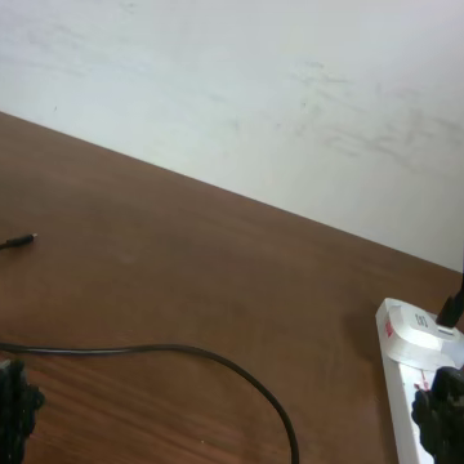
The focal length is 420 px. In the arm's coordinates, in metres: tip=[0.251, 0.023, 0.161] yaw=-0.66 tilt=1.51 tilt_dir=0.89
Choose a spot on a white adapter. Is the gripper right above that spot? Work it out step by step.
White adapter: at (423, 347)
Where the gripper would land: below the image
Error right in the image: about 0.200 m
Error up in the image: about 0.192 m
Image right, in the arm's axes = (cos(yaw), sin(yaw)) = (cos(-0.66), sin(-0.66)) = (0.790, -0.613)
Image up, in the arm's axes = (-sin(yaw), cos(yaw)) = (0.613, 0.790)
Move = error right * image right + error up * image up = 0.200 * (0.790, -0.613) + 0.192 * (0.613, 0.790) = (0.276, 0.029) m
Target = tip + move = (0.251, 0.023) + (0.276, 0.029) = (0.527, 0.052) m
Length of the move = sqrt(0.276^2 + 0.029^2) = 0.278 m
Lined up (within 0.02 m)? 0.278 >= 0.02, so no
